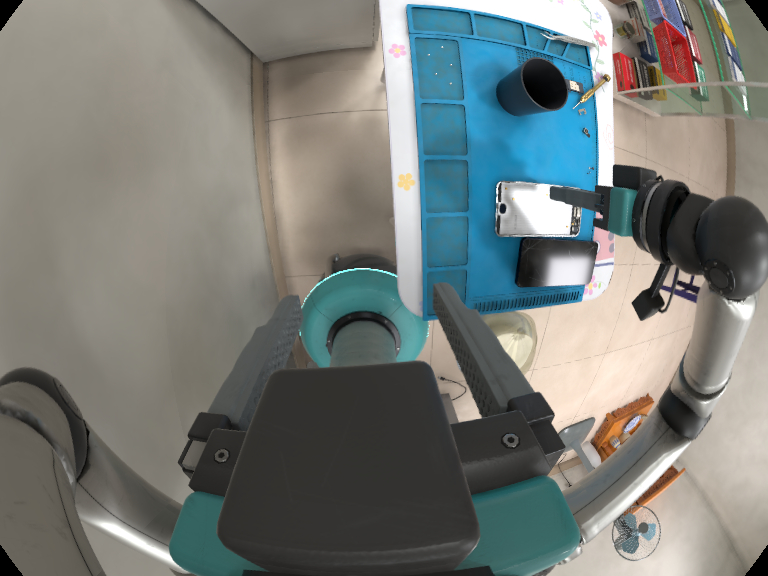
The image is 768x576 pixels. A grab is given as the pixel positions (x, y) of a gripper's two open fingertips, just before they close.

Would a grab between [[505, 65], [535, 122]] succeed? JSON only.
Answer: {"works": true}

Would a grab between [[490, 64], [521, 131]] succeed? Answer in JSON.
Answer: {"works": false, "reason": "slips"}

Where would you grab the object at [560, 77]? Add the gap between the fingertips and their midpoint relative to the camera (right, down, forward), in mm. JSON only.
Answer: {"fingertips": [[513, 58], [549, 120]], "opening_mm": 89, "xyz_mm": [179, -240, 242]}

